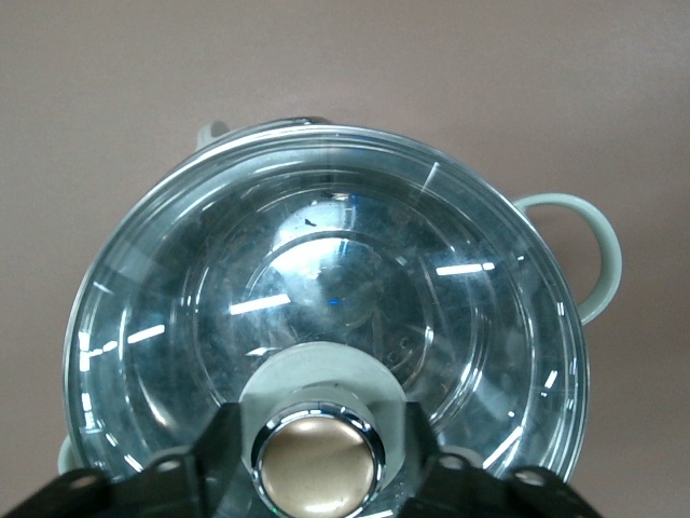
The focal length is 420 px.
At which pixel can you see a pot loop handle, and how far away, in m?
(610, 257), 0.226 m

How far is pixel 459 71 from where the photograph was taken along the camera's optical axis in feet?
0.981

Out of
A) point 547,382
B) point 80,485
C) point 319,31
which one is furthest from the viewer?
point 319,31

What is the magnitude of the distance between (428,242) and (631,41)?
23.8 centimetres

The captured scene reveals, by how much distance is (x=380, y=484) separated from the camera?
14.3 cm

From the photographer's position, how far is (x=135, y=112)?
0.306 metres

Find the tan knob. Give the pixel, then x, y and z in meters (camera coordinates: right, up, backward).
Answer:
[319, 465], at (-0.010, -0.067, -0.139)

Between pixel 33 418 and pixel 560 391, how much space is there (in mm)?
396

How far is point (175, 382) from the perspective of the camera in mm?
218

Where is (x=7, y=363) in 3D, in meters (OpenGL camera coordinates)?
(-0.277, -0.081, -0.337)

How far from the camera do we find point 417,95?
302mm

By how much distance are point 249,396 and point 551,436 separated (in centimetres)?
14.0

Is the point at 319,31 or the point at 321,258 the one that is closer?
the point at 321,258

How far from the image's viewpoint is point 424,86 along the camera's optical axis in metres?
0.301

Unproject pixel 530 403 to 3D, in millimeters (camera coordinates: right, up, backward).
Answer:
(86, -66, -196)

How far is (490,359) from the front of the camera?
202mm

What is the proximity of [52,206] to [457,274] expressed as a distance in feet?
1.006

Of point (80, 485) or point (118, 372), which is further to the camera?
point (118, 372)

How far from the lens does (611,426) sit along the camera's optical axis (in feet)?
1.106
